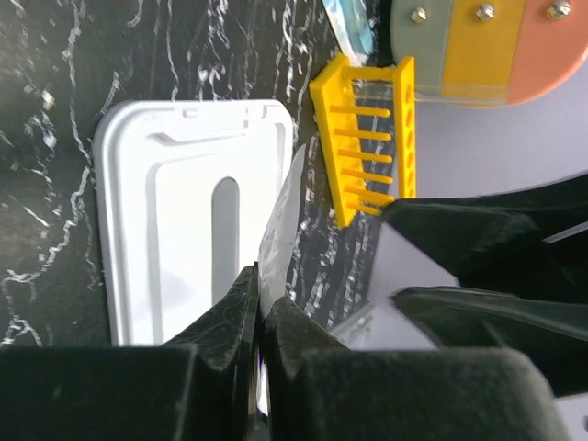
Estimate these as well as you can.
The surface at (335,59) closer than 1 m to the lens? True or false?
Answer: True.
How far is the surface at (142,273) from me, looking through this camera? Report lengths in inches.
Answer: 11.0
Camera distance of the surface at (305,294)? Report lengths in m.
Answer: 0.565
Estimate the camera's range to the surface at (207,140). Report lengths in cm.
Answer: 30.6
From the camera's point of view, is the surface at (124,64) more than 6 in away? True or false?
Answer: True.
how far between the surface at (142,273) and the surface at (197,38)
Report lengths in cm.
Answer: 17.8
